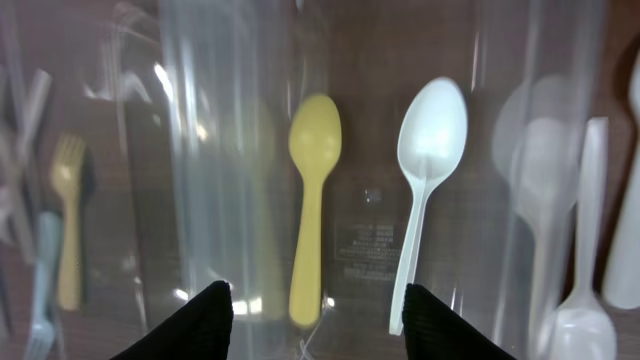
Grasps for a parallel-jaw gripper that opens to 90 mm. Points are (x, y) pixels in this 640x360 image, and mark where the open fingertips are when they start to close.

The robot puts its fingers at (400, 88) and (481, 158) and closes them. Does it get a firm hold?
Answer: Yes

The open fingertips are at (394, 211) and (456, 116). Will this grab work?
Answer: No

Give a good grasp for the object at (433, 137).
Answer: [[381, 134], [479, 151]]

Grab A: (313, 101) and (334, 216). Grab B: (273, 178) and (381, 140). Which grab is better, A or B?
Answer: B

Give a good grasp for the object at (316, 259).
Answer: [[282, 195], [346, 219]]

